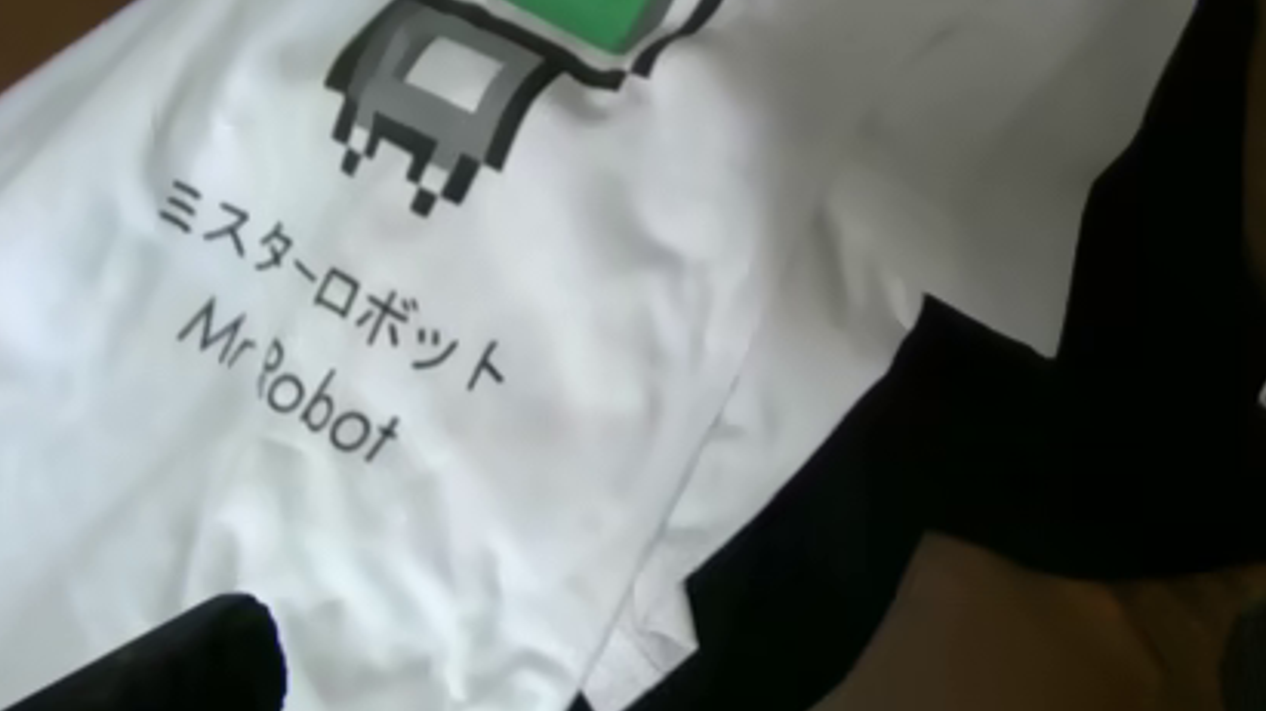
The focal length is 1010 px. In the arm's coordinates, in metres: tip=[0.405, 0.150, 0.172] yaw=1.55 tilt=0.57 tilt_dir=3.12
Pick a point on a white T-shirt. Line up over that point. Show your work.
White T-shirt: pixel (380, 380)
Where the gripper would land: (753, 493)
Offset right in the image ≈ -0.097 m
Offset up in the image ≈ 0.028 m
Image right, in the arm's axes = (cos(yaw), sin(yaw)) = (cos(1.55), sin(1.55)) = (0.021, 1.000)
Image up, in the arm's axes = (-sin(yaw), cos(yaw)) = (-1.000, 0.021)
Move = offset right × image right + offset up × image up = -0.097 × (0.021, 1.000) + 0.028 × (-1.000, 0.021) = (-0.030, -0.096) m
Target = tip + move = (0.405, 0.150) + (-0.030, -0.096) = (0.375, 0.054) m
Distance to move = √((-0.030)² + (-0.096)²) = 0.101 m
Lined up before moving (within 0.02 m)? 0.101 ≥ 0.02, so no
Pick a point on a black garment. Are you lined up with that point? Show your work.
Black garment: pixel (1116, 444)
Where the gripper would land: (753, 493)
Offset right in the image ≈ 0.094 m
Offset up in the image ≈ 0.012 m
Image right, in the arm's axes = (cos(yaw), sin(yaw)) = (cos(1.55), sin(1.55)) = (0.021, 1.000)
Image up, in the arm's axes = (-sin(yaw), cos(yaw)) = (-1.000, 0.021)
Move = offset right × image right + offset up × image up = 0.094 × (0.021, 1.000) + 0.012 × (-1.000, 0.021) = (-0.010, 0.094) m
Target = tip + move = (0.405, 0.150) + (-0.010, 0.094) = (0.395, 0.244) m
Distance to move = √((-0.010)² + 0.094²) = 0.095 m
Lined up (within 0.02 m)? 0.095 ≥ 0.02, so no
